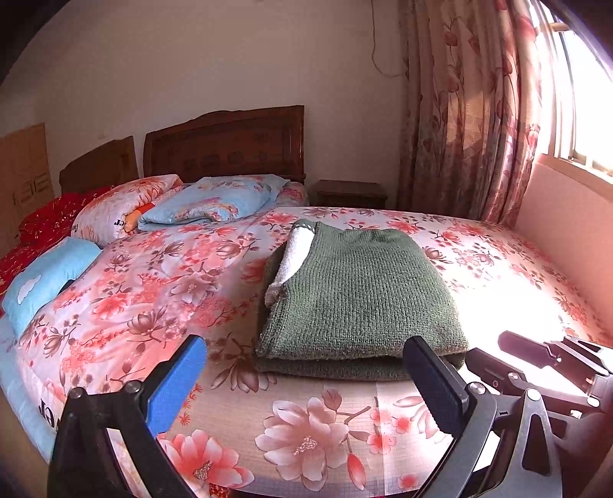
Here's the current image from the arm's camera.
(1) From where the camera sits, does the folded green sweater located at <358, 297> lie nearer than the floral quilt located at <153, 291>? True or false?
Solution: true
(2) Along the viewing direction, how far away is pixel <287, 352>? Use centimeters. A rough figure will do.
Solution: approx. 18 centimeters
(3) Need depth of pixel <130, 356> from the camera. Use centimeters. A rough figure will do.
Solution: approx. 22 centimeters
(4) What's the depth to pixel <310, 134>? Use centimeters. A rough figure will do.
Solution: approx. 160 centimeters
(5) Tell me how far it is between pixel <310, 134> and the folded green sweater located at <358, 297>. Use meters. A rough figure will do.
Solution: approx. 1.74 meters
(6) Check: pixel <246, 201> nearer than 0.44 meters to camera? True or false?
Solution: false
